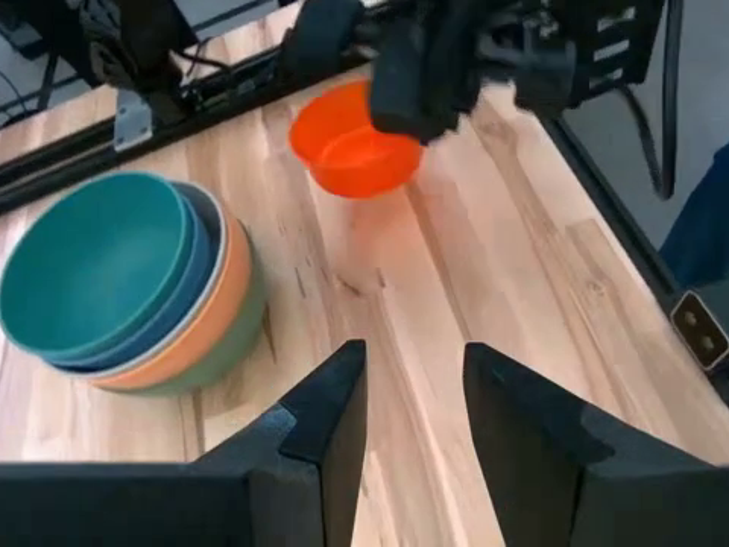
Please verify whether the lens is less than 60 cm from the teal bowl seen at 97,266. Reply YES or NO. YES
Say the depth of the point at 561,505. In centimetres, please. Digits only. 6.3
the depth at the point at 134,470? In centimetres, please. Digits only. 3.5
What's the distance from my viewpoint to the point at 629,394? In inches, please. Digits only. 12.8
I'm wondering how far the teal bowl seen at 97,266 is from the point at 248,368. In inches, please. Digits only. 5.7
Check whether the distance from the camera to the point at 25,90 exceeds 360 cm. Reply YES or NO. NO
